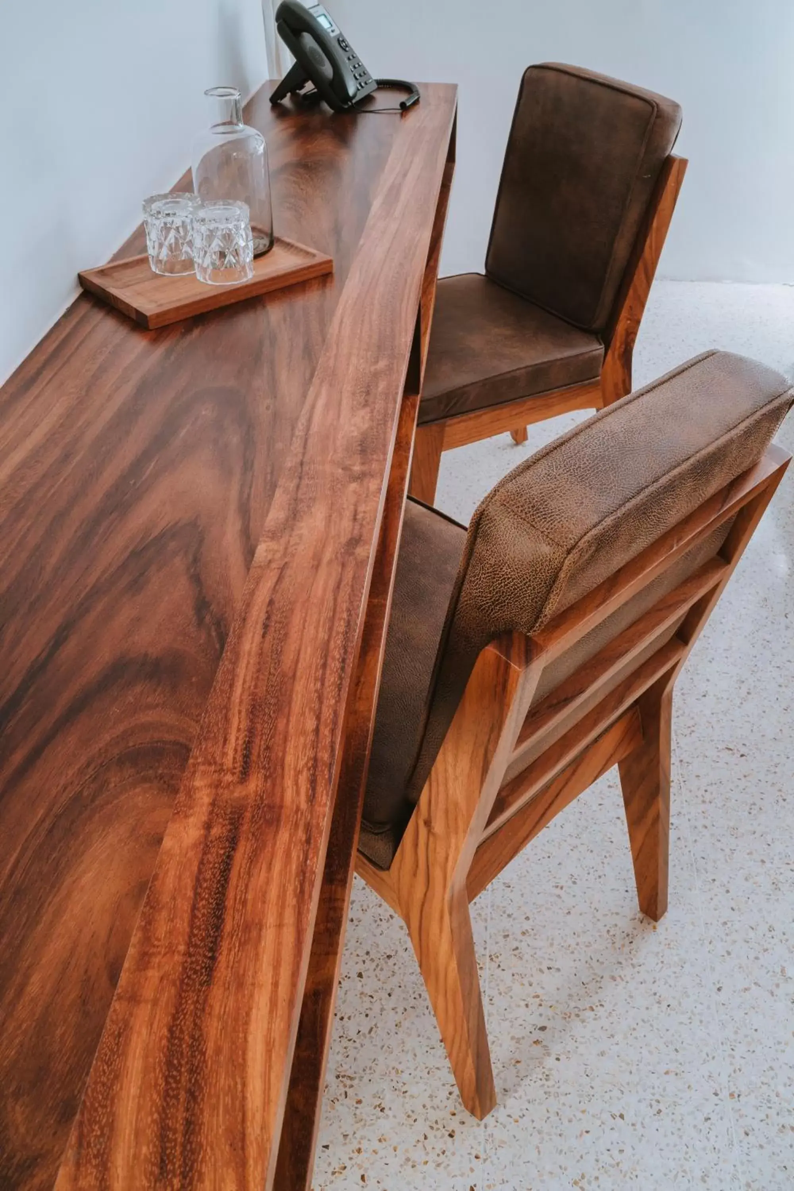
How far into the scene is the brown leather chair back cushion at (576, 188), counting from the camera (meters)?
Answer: 2.031
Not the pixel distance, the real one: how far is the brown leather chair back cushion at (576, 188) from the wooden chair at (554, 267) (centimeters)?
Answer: 14.3
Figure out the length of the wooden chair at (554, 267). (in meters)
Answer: 0.774
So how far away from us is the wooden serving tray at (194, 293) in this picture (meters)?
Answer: 1.483
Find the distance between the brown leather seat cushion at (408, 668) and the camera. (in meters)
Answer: 1.449
